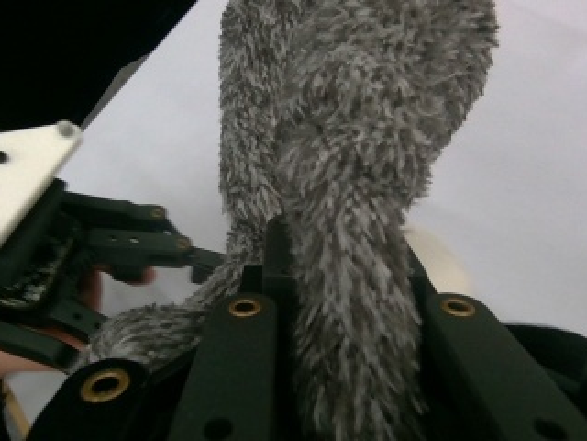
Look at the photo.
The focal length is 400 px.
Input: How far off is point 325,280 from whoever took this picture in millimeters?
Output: 72
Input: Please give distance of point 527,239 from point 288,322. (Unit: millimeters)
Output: 207
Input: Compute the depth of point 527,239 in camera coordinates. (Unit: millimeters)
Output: 233
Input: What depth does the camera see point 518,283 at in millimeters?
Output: 227
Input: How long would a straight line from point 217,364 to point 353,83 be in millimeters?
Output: 58
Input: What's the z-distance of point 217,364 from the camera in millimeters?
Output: 60
